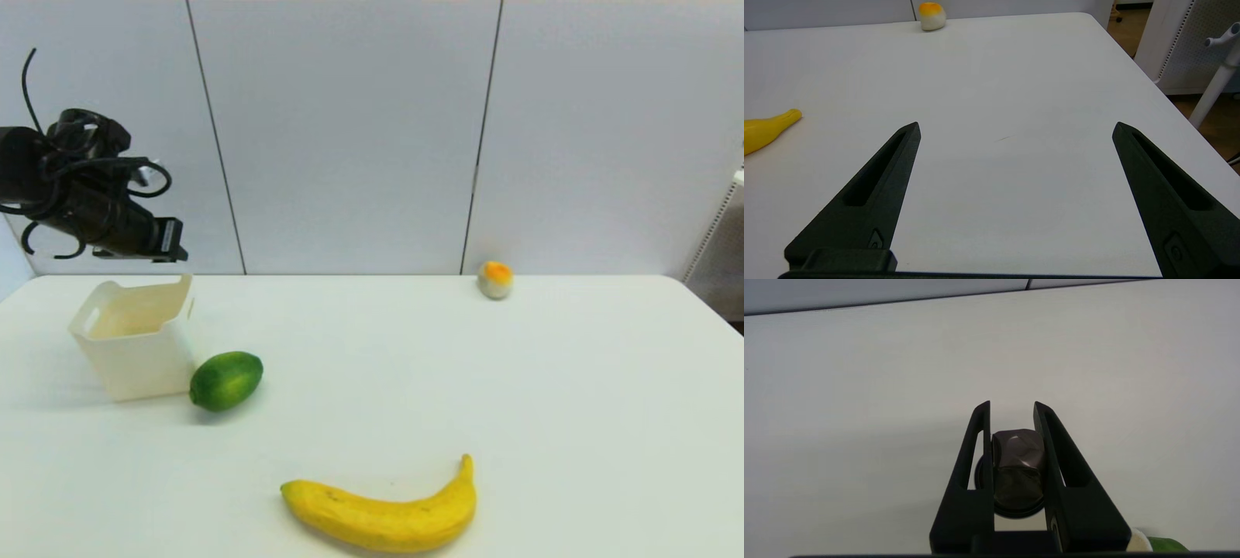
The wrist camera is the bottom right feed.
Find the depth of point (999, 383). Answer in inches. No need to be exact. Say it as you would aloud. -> Nine inches.
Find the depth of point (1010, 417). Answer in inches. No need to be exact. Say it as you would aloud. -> Nine inches.
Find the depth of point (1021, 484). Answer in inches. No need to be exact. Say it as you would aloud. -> Four inches.
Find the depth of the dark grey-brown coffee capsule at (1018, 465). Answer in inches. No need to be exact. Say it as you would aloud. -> Four inches.
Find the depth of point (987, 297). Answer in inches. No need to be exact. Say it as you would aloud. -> Ten inches.
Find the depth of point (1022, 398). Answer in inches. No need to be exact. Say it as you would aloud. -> Nine inches.
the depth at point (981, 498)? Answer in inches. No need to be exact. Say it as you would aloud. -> Three inches.
